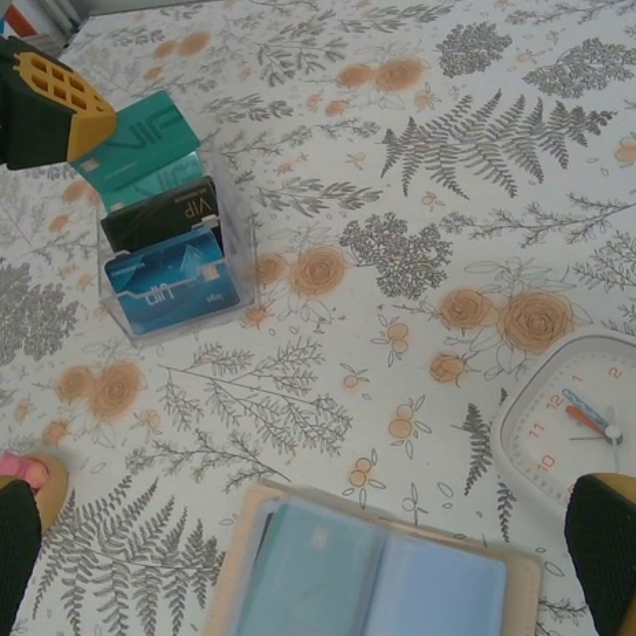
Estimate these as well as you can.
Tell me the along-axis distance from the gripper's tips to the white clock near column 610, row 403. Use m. 0.13 m.
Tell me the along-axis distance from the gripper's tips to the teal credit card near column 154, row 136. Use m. 0.32 m.
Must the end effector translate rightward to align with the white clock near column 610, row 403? Yes.
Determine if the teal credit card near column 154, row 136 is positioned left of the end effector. Yes.
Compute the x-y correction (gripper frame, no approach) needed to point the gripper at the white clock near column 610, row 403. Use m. Right by 0.14 m, then down by 0.08 m.
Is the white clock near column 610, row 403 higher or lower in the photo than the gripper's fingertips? Higher.
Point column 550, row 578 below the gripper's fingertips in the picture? Yes.
